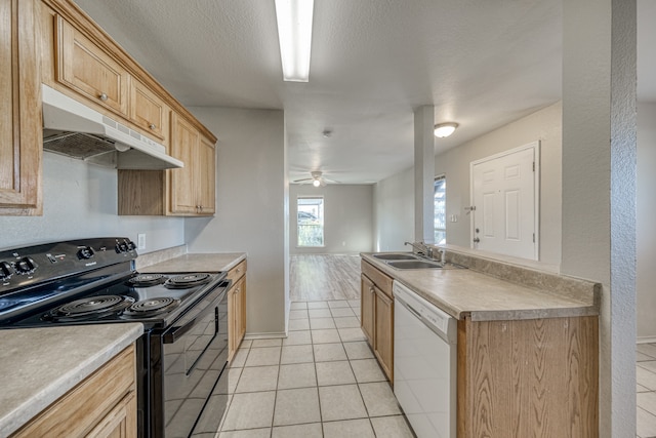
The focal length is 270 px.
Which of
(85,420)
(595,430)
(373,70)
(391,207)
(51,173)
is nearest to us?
(85,420)

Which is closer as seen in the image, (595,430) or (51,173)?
(595,430)

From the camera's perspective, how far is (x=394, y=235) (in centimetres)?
698

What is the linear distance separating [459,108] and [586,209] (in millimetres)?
1967

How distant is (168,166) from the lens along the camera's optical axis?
179 centimetres

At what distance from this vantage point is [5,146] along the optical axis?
2.65 feet

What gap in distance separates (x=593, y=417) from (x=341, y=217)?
24.9 feet

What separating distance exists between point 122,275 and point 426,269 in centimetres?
200

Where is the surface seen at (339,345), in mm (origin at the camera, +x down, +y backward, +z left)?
(1251, -2643, -117)

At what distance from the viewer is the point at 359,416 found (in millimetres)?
1702

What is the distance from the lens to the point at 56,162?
4.57 feet

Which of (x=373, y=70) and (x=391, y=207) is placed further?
(x=391, y=207)

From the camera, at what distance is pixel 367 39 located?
5.50ft

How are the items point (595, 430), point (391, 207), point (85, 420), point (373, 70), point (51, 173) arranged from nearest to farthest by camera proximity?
point (85, 420) < point (595, 430) < point (51, 173) < point (373, 70) < point (391, 207)

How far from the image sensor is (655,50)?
1.80m

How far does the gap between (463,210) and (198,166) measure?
3733 mm

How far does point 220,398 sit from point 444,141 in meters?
4.10

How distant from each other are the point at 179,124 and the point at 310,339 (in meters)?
2.31

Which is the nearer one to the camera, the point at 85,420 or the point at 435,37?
the point at 85,420

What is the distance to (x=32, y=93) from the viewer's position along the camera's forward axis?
898 mm

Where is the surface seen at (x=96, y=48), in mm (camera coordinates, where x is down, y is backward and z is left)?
(-788, -1233, 1071)

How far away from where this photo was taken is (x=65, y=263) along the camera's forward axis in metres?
1.28

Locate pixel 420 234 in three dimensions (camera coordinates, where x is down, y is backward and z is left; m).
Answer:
(0.16, -2.83, -0.98)
